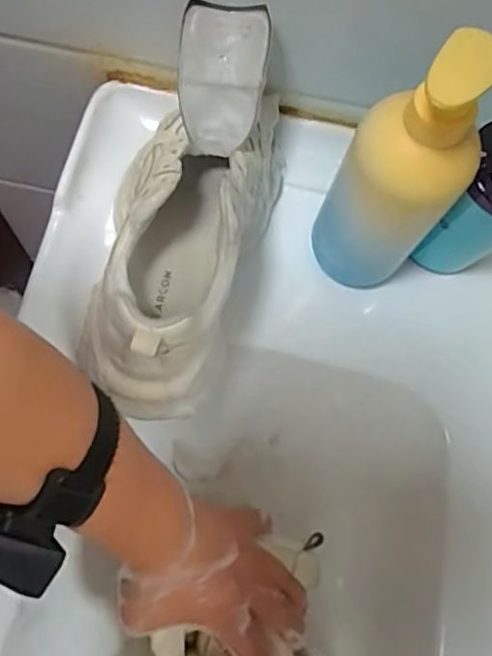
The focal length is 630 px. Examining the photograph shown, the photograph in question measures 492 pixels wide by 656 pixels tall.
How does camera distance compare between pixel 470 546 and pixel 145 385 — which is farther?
pixel 470 546

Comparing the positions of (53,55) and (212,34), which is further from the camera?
(53,55)

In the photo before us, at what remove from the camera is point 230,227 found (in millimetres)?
400

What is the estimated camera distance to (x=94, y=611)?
1.709ft

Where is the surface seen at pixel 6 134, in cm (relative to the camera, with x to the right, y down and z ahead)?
(-26.2, -21.2, 65.1)

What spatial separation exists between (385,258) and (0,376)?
29.0cm

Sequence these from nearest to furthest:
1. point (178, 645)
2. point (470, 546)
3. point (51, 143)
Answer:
1. point (178, 645)
2. point (470, 546)
3. point (51, 143)

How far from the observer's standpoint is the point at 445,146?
13.93 inches

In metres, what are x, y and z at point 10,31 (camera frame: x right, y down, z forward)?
(-0.197, -0.246, 0.484)

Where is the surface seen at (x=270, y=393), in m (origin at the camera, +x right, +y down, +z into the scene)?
(0.019, 0.052, 0.546)

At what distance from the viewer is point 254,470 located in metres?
0.56

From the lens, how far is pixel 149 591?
41.5 centimetres

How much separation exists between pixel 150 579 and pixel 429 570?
0.22 metres

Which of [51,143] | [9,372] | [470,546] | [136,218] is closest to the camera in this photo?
[9,372]

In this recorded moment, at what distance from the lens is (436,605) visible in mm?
498

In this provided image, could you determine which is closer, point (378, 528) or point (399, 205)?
point (399, 205)

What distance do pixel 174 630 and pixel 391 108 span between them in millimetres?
368

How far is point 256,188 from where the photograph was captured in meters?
0.47

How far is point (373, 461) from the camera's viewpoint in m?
0.53

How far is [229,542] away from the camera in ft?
1.46

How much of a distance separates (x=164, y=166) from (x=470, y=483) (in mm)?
332

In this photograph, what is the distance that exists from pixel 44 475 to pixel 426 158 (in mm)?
273

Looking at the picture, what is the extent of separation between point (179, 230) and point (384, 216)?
150mm
